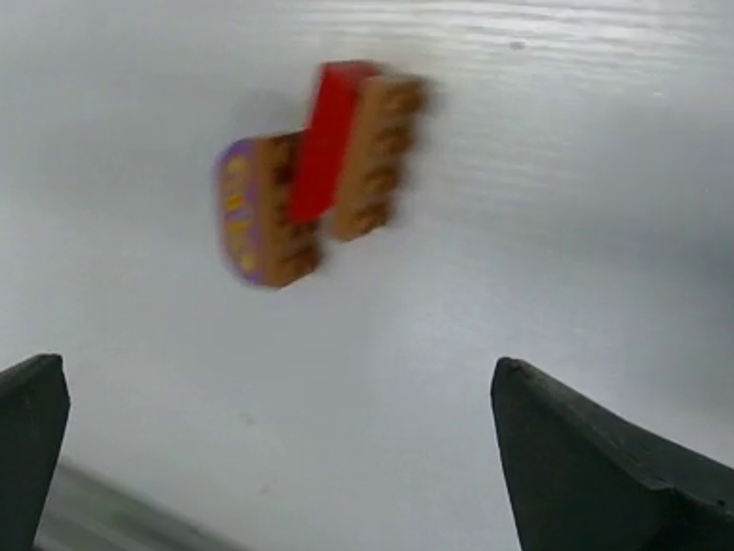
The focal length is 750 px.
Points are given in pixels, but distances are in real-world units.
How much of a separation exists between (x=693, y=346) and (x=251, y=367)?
0.656ft

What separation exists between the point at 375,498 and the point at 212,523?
0.373ft

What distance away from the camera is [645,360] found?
0.29m

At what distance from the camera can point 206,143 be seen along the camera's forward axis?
0.35 m

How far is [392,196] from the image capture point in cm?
31.3

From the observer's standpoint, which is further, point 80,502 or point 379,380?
point 80,502

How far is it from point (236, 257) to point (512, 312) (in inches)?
4.60

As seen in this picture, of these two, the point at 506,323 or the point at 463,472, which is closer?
the point at 506,323

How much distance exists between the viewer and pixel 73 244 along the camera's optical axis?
406 millimetres

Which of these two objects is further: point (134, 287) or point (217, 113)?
point (134, 287)

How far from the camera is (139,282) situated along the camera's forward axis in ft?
1.28

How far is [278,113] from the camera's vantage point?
1.070ft

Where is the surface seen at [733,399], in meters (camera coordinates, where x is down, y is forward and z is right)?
(0.045, 0.276, 0.130)

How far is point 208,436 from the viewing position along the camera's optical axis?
1.310 ft

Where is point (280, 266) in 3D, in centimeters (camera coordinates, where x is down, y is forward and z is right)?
(-0.4, 31.2, -3.7)

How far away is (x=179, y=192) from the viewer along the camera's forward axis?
36.2 centimetres

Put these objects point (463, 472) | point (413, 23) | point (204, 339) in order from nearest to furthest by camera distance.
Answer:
point (413, 23)
point (463, 472)
point (204, 339)

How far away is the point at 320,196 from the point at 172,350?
15.1 cm

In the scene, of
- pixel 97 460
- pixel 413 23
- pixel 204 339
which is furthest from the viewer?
pixel 97 460

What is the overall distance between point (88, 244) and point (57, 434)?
281 millimetres

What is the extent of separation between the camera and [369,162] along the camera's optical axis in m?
0.28

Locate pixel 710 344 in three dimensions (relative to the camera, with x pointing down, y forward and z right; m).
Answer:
(0.025, 0.275, 0.122)

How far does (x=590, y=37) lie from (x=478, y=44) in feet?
0.13
